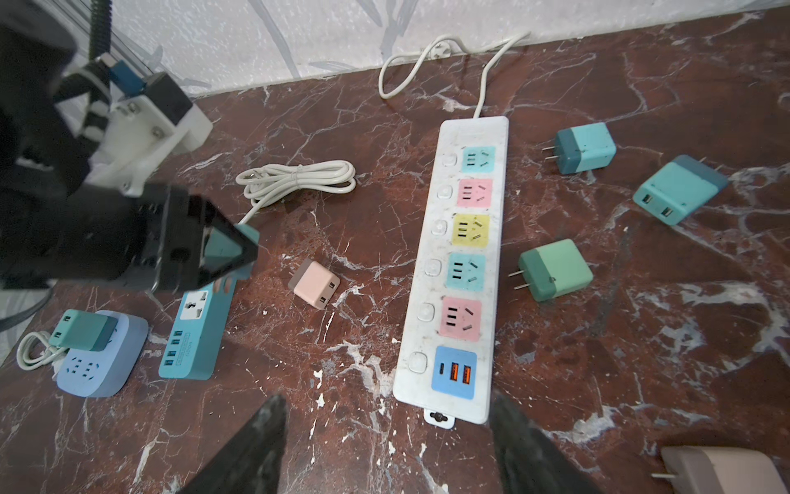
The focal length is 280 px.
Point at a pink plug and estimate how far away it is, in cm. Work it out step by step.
Pixel: (316, 286)
Edge pixels: (296, 271), (332, 296)
Apparent span = sqrt((332 - 296)^2 + (296 - 271)^2) = 44 px
True span ≈ 5.0 cm
Distance from the camera = focal length * true span / apparent span = 280 * 5.0 / 44 = 31.8 cm
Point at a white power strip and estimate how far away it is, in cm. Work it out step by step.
Pixel: (464, 256)
Edge pixels: (438, 425), (467, 119)
Apparent span = sqrt((467 - 438)^2 + (425 - 119)^2) = 307 px
True span ≈ 31.2 cm
Distance from the camera = focal length * true span / apparent span = 280 * 31.2 / 307 = 28.5 cm
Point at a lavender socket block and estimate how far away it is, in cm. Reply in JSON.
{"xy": [102, 355], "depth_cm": 36.1}
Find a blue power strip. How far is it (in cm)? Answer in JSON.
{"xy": [194, 338], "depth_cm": 32.8}
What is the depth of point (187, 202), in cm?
18.7
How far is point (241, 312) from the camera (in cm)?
36.2
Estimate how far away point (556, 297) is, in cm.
25.8
